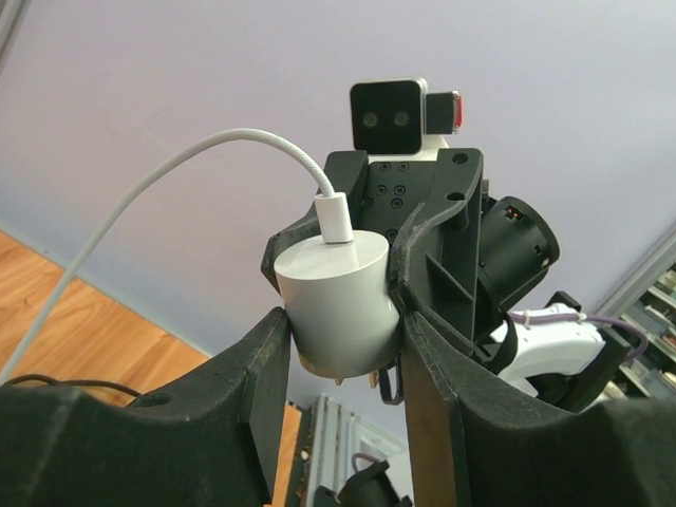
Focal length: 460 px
(1) When you look at this photo, can you tell me which of the two, the white round plug at (336,301) or the spot at (284,34), is positioned farther away from the camera that took it?
Options: the white round plug at (336,301) | the spot at (284,34)
Solution: the spot at (284,34)
(2) how much deeper in the frame is the spot at (424,240) than the spot at (335,313)
Options: 7 centimeters | 12 centimeters | 4 centimeters | 2 centimeters
Solution: 4 centimeters
(3) Estimate depth: the spot at (332,176).
Options: 22 centimeters | 13 centimeters
Solution: 22 centimeters
